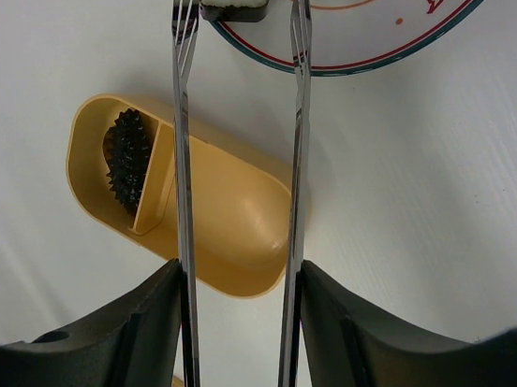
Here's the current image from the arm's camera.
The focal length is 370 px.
What's the distance from my viewpoint to the patterned round plate seen at (x=364, y=31) in mm? Tell me briefly. 214mm from the camera.
Whether the patterned round plate seen at (x=364, y=31) is to the gripper's right. Return a boolean. True
